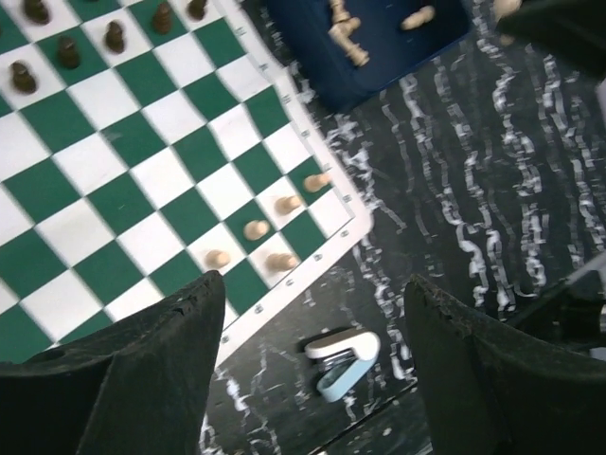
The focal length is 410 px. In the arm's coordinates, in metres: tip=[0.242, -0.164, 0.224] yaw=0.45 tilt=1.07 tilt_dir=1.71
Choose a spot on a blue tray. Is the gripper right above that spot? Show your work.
Blue tray: pixel (401, 49)
Spot straight below the gripper: (189, 277)
Error right in the image ≈ 0.219 m
Error up in the image ≈ 0.253 m
Image right, in the arm's axes = (cos(yaw), sin(yaw)) = (cos(0.45), sin(0.45)) = (0.900, 0.435)
Image up, in the arm's axes = (-sin(yaw), cos(yaw)) = (-0.435, 0.900)
Move = error right × image right + error up × image up = 0.219 × (0.900, 0.435) + 0.253 × (-0.435, 0.900) = (0.087, 0.323) m
Target = tip + move = (0.242, -0.164) + (0.087, 0.323) = (0.329, 0.159) m
Length of the move = √(0.087² + 0.323²) = 0.335 m
Lined up (within 0.02 m)? 0.335 ≥ 0.02, so no
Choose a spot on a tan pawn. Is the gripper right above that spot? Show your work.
Tan pawn: pixel (255, 229)
Spot straight below the gripper: (189, 277)
Error right in the image ≈ 0.048 m
Error up in the image ≈ 0.040 m
Image right, in the arm's axes = (cos(yaw), sin(yaw)) = (cos(0.45), sin(0.45)) = (0.900, 0.435)
Image up, in the arm's axes = (-sin(yaw), cos(yaw)) = (-0.435, 0.900)
Move = error right × image right + error up × image up = 0.048 × (0.900, 0.435) + 0.040 × (-0.435, 0.900) = (0.026, 0.057) m
Target = tip + move = (0.242, -0.164) + (0.026, 0.057) = (0.268, -0.107) m
Length of the move = √(0.026² + 0.057²) = 0.063 m
Lined up (within 0.02 m)? 0.063 ≥ 0.02, so no
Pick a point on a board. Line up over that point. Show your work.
Board: pixel (104, 177)
Spot straight below the gripper: (189, 277)
Error right in the image ≈ -0.065 m
Error up in the image ≈ 0.074 m
Image right, in the arm's axes = (cos(yaw), sin(yaw)) = (cos(0.45), sin(0.45)) = (0.900, 0.435)
Image up, in the arm's axes = (-sin(yaw), cos(yaw)) = (-0.435, 0.900)
Move = error right × image right + error up × image up = -0.065 × (0.900, 0.435) + 0.074 × (-0.435, 0.900) = (-0.091, 0.038) m
Target = tip + move = (0.242, -0.164) + (-0.091, 0.038) = (0.151, -0.126) m
Length of the move = √((-0.091)² + 0.038²) = 0.099 m
Lined up before the move (within 0.02 m)? 0.099 ≥ 0.02, so no
